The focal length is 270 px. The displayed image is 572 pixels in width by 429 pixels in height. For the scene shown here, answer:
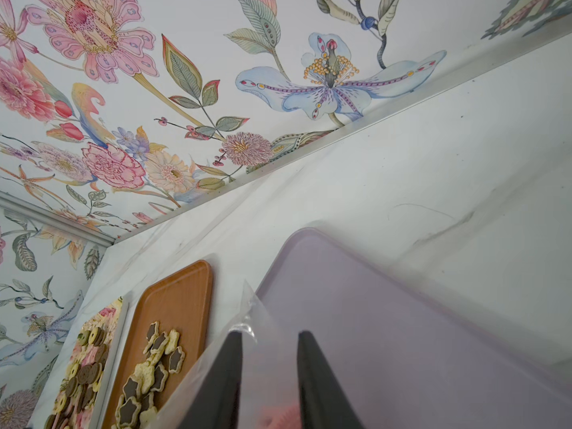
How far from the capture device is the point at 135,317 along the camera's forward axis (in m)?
0.498

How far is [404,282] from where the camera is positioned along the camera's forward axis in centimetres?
22.6

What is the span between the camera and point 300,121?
39.3 cm

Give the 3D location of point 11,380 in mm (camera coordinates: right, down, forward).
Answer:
(-719, 406, 684)

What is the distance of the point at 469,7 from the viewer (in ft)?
0.854

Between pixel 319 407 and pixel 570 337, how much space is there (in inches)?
7.10

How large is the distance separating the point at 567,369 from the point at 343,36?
0.996 feet

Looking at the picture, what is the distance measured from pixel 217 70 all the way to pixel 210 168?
198mm

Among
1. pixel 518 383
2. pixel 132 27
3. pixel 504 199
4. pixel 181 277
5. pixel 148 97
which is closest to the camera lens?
pixel 518 383

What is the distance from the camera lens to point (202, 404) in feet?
0.217

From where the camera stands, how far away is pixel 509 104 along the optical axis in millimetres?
239

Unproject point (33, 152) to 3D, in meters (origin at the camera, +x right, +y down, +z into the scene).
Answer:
(-0.532, -0.121, 0.525)

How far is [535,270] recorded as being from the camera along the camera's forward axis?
0.608 ft

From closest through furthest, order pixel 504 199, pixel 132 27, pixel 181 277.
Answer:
1. pixel 504 199
2. pixel 132 27
3. pixel 181 277

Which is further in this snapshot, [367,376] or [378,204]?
[378,204]

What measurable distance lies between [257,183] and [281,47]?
7.66 inches

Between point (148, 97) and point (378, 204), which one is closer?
point (378, 204)

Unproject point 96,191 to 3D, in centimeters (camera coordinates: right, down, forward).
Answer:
(-46.4, -5.4, 62.7)

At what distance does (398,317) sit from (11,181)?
2.975ft

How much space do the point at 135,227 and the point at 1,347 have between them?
0.427m

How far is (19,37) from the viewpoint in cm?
31.8

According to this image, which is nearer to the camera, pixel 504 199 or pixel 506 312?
pixel 506 312

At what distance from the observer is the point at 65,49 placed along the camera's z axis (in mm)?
326
